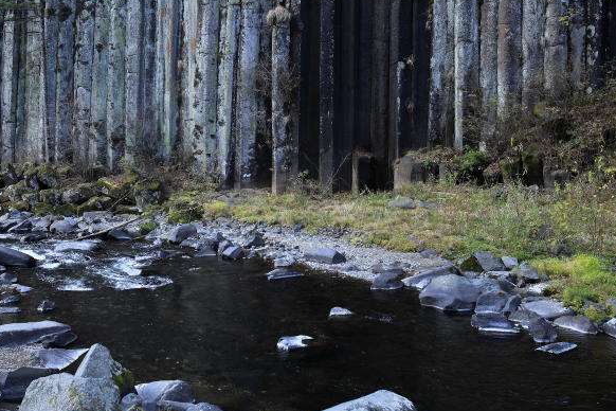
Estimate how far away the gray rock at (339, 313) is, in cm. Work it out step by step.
Endpoints: (328, 312), (354, 312)
True size ≈ 27.4 cm
Apparent size = 354 - 328 = 26 px
Focal length ≈ 620 px
Depth = focal length * true size / apparent size = 620 * 27.4 / 26 = 653.4 cm
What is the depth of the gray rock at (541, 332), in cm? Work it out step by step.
Endpoints: (526, 330), (556, 330)
True size ≈ 28.3 cm
Apparent size = 556 - 526 = 30 px
Depth = focal length * true size / apparent size = 620 * 28.3 / 30 = 584.9 cm
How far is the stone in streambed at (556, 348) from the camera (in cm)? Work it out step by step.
Endpoints: (535, 350), (577, 347)
True size ≈ 37.2 cm
Apparent size = sqrt((577 - 535)^2 + (350 - 347)^2) = 42 px
Depth = focal length * true size / apparent size = 620 * 37.2 / 42 = 549.1 cm
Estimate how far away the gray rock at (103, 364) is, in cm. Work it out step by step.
Endpoints: (75, 372), (126, 372)
True size ≈ 35.8 cm
Apparent size = 126 - 75 = 51 px
Depth = focal length * true size / apparent size = 620 * 35.8 / 51 = 435.2 cm
